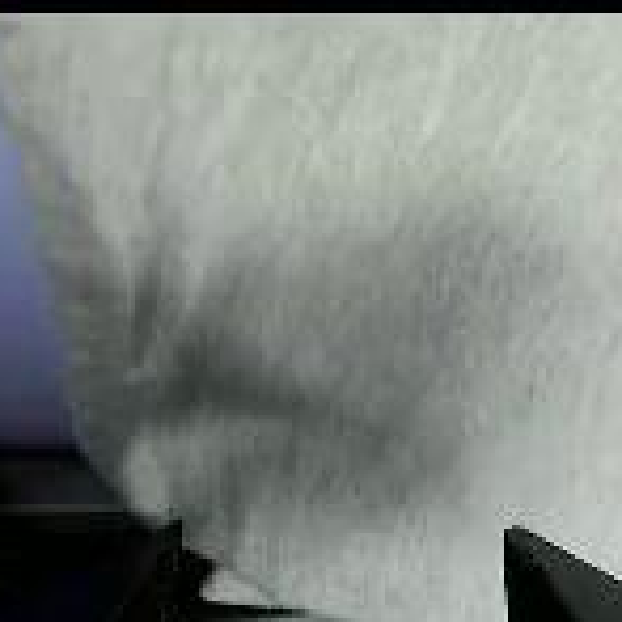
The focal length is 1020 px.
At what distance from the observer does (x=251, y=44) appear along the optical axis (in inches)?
5.51

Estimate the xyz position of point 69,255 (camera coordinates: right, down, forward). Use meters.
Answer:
(-0.035, -0.008, 0.148)

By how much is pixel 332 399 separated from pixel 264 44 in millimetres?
72

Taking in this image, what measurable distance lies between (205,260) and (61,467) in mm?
45

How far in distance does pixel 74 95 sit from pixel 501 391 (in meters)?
0.111

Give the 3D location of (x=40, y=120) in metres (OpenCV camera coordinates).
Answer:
(-0.035, -0.025, 0.135)

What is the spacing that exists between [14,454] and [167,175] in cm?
5.4

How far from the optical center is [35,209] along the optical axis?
0.466ft

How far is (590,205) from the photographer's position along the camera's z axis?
0.189 m

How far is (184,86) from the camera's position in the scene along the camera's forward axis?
14.0 cm

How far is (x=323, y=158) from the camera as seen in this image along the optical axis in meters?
0.157

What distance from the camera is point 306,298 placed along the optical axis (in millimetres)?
172

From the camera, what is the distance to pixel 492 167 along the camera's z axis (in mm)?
173

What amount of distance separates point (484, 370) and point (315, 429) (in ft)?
0.122

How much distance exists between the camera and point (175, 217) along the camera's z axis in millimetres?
152

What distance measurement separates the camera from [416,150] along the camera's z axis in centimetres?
16.3

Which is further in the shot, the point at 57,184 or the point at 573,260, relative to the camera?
the point at 573,260

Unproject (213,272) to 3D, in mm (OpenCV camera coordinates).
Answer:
(-15, -6, 161)

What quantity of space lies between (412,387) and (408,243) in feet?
0.112

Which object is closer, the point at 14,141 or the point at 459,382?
the point at 14,141
